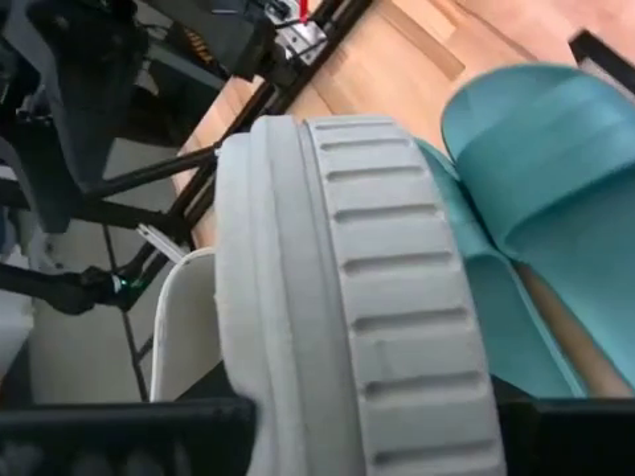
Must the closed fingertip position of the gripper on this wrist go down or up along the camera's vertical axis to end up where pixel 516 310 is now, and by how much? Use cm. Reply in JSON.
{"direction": "down", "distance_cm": 2.8}

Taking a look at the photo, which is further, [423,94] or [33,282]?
[33,282]

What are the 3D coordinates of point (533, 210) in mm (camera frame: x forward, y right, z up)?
(244, 119, 15)

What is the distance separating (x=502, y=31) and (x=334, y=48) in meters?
0.255

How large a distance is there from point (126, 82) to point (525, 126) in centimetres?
23.0

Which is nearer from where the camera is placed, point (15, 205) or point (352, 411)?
point (352, 411)

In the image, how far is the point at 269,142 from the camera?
0.266 feet

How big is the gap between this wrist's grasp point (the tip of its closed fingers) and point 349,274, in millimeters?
45

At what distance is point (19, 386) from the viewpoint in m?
3.629

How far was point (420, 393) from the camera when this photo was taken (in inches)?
2.28

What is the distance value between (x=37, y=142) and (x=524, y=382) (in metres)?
0.324

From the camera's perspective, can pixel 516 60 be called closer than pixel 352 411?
No

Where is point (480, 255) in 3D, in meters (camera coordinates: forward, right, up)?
(0.271, 0.100, -0.011)

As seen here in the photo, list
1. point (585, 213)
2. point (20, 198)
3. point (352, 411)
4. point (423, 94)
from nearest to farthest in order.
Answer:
point (352, 411), point (585, 213), point (423, 94), point (20, 198)

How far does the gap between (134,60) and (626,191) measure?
27.6 cm

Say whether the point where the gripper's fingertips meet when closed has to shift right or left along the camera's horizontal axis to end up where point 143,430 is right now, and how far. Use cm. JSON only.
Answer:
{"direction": "left", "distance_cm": 1.9}

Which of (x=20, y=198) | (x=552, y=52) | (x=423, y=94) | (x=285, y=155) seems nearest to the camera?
(x=285, y=155)

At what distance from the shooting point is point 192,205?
33.11 inches

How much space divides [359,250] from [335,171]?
0.053ft

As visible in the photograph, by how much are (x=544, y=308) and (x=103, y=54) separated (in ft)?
0.984

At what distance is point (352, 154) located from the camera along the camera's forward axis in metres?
0.079

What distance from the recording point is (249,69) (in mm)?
626

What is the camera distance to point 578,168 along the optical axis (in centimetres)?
23.7

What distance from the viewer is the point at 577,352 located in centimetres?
27.9

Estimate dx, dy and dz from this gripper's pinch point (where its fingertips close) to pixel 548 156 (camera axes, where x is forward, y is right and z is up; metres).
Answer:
(0.140, 0.126, 0.064)

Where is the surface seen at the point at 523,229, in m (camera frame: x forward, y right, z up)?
(0.271, 0.126, 0.005)

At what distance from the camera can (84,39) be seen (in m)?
0.193
